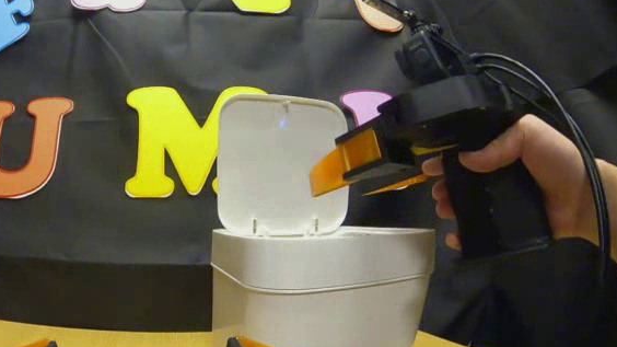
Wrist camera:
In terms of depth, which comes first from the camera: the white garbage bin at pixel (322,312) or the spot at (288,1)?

white garbage bin at pixel (322,312)

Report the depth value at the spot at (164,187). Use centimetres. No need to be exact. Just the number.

72

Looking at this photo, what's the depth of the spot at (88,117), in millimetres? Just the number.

676

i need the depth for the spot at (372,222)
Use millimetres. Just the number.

883

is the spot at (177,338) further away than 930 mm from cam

No.

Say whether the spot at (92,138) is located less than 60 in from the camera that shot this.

Yes.

